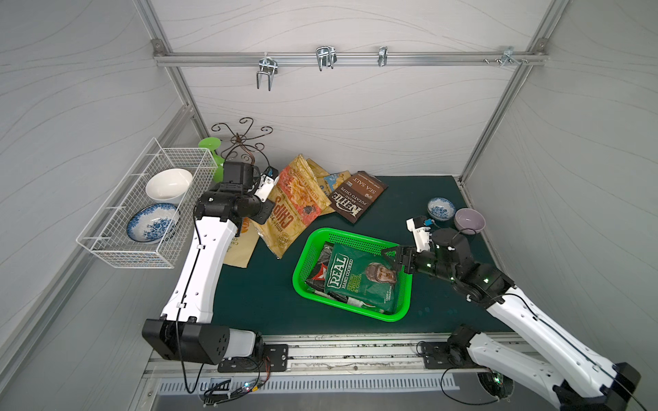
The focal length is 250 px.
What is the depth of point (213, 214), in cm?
48.4
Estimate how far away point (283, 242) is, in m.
0.833
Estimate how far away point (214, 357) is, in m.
0.420
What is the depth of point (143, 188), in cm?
68.7
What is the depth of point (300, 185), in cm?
88.0
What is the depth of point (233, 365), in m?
0.739
